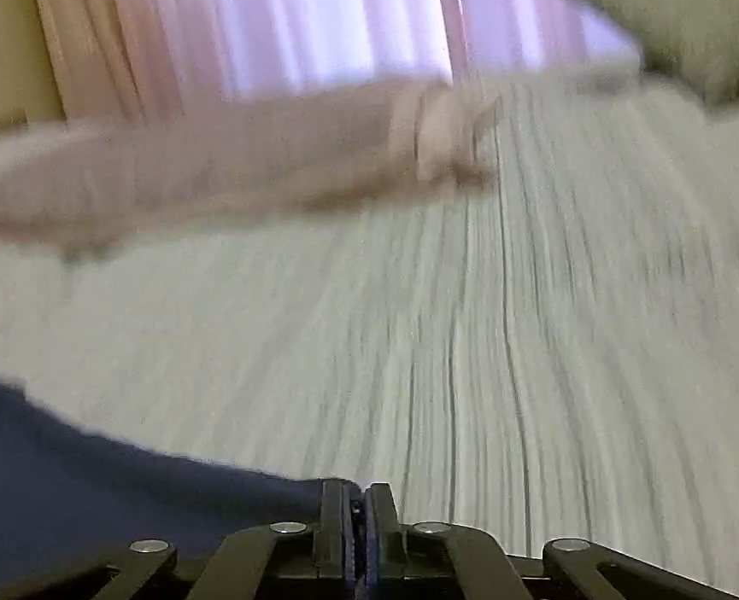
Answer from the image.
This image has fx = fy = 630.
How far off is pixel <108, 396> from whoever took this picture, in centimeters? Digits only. 41.0
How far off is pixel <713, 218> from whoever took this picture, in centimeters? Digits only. 43.4
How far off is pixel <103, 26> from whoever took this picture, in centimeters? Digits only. 178.4
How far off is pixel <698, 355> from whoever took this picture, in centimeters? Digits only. 31.6
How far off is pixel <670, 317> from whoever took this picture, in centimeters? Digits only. 35.2
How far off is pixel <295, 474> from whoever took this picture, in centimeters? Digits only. 30.2
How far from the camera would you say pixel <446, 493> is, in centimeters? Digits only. 26.7
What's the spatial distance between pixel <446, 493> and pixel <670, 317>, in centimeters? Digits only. 18.2
